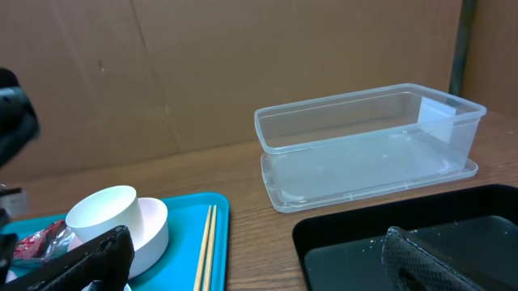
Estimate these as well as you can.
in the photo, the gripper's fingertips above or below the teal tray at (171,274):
Above
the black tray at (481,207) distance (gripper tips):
35.7 cm
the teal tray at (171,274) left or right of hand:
Left
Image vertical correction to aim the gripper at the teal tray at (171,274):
Down
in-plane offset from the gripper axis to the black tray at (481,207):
Right: 27.4 cm, down: 13.1 cm
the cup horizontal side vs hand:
Left
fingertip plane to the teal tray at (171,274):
15.0 cm
